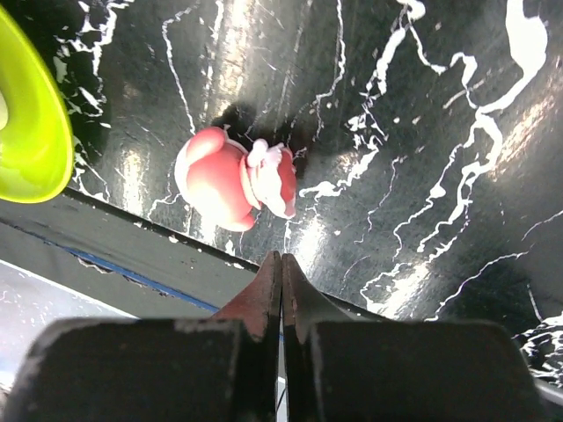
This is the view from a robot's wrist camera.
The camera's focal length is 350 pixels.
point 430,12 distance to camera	0.13 m
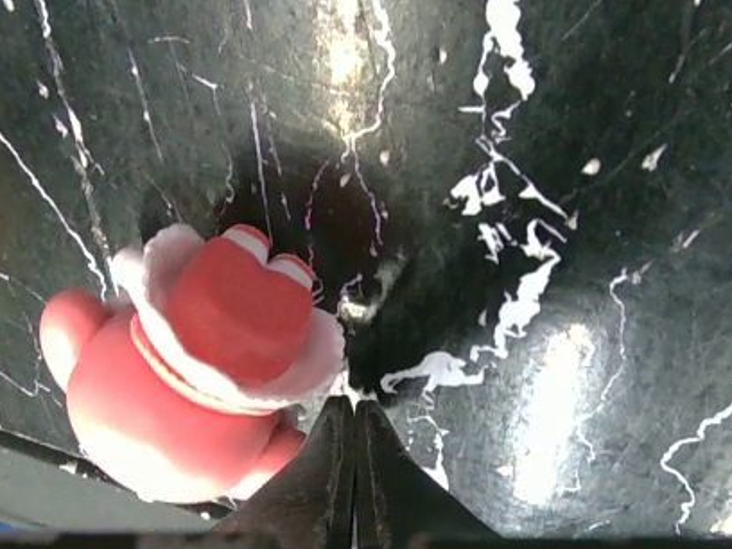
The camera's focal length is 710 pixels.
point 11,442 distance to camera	0.22 m
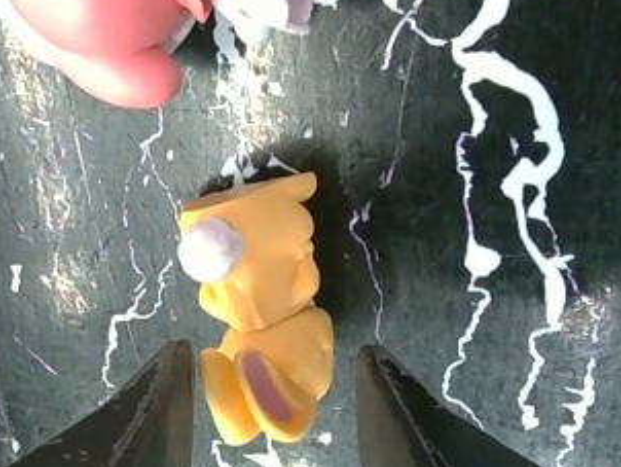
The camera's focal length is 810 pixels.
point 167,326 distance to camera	0.19 m
